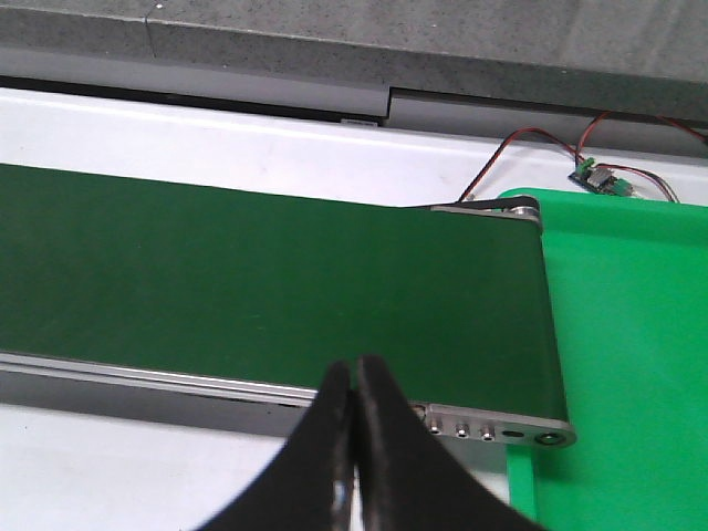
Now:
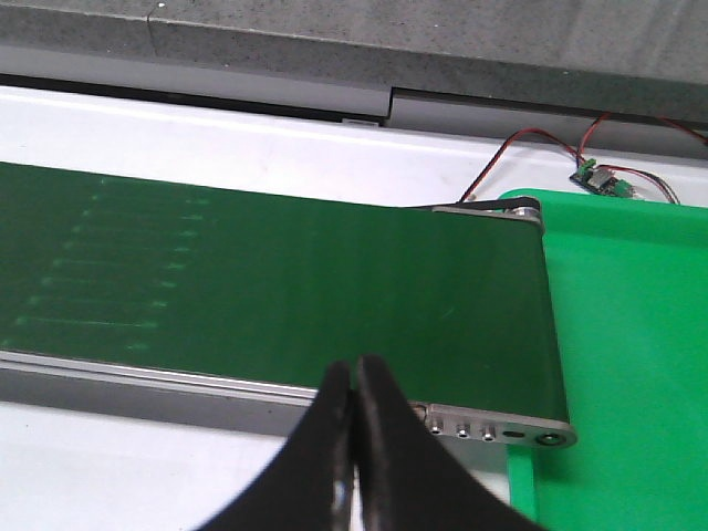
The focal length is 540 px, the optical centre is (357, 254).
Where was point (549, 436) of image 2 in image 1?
[548, 435]
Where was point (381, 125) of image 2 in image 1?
[379, 125]
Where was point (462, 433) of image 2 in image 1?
[462, 432]
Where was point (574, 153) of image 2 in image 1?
[573, 152]
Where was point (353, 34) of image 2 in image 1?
[351, 35]
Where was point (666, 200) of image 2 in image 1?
[665, 199]
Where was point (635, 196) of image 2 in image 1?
[634, 195]
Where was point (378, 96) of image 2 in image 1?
[377, 96]
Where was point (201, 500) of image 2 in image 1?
[200, 501]
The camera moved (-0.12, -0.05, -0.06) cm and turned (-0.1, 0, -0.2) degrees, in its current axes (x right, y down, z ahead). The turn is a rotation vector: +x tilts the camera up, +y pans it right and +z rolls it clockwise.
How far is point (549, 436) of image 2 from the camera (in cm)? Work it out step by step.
In image 1: (548, 435)
Lens distortion: small
With the camera's turn undone = (548, 435) rotated by (0.1, 0, 0.2) degrees = (547, 435)
Parallax in x = 547 - 549 = -2 px, too small to triangulate
Depth by eye ≈ 29.2 cm
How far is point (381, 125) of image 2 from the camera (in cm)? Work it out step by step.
In image 1: (379, 125)
Lens distortion: small
With the camera's turn undone = (379, 125) rotated by (0.1, 0, 0.2) degrees = (379, 124)
Parallax in x = 379 - 381 = -2 px, too small to triangulate
Depth by eye ≈ 55.9 cm
